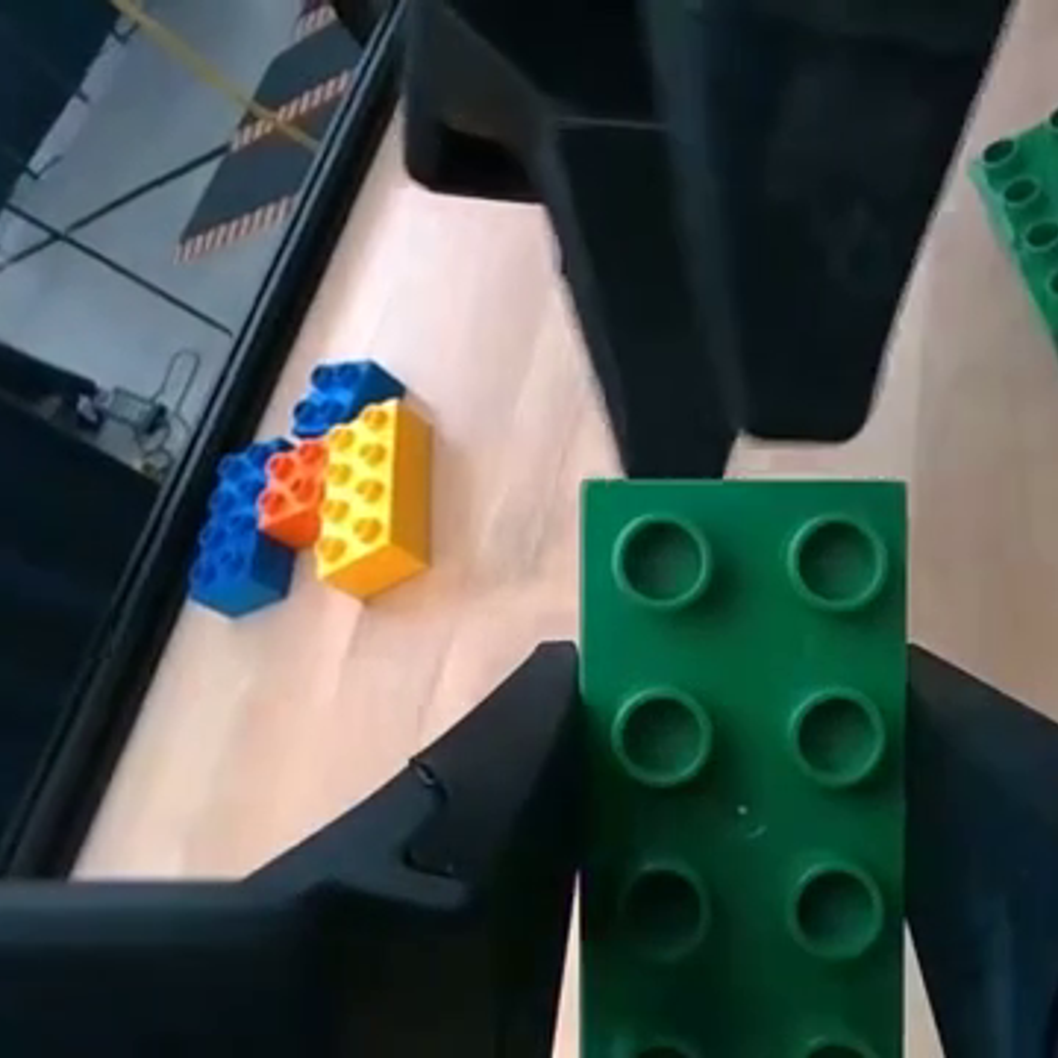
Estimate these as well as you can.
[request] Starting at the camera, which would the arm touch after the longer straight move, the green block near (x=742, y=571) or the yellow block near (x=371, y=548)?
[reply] the yellow block
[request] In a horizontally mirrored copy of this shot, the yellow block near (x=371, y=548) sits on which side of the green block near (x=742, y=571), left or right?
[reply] right
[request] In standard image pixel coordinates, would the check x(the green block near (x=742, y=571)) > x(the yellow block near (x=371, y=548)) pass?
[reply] yes
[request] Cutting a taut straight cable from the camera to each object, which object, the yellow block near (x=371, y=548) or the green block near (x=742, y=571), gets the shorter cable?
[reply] the green block
